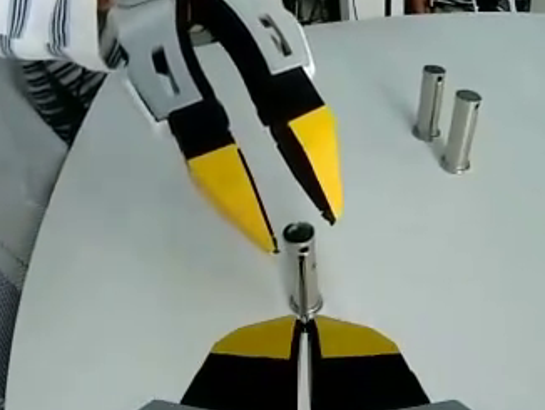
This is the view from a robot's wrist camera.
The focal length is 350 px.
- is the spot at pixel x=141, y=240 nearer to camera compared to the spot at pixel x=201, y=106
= No.
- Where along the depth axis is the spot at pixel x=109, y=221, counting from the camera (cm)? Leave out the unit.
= 26.6
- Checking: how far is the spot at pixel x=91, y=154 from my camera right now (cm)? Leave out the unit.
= 34.6
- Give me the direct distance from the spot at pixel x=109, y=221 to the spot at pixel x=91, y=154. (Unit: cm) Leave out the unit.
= 12.2
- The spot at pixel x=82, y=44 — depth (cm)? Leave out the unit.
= 19.1
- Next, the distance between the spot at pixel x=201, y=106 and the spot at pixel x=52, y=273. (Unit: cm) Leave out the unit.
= 19.1
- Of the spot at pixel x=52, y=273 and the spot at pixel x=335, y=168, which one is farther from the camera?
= spot at pixel x=52, y=273
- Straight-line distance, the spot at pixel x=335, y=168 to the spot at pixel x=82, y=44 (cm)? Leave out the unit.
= 18.0
